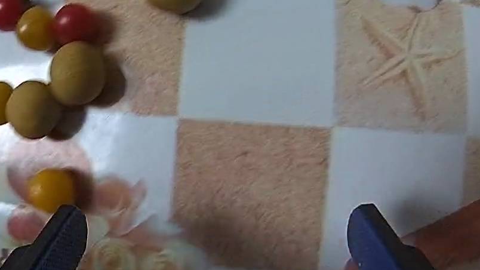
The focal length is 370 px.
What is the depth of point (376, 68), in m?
0.149
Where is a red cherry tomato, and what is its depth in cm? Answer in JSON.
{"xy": [73, 22], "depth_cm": 15.3}
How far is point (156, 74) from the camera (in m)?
0.162
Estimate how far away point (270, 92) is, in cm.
15.5
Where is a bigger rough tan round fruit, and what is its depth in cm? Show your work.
Location: (76, 71)
Edge pixels: (77, 41), (77, 105)
Size in pixels = 105 - 41 = 64 px
Actual size ~ 2.7 cm
Distance = focal length * actual size / size in pixels = 370 * 2.7 / 64 = 15.6 cm
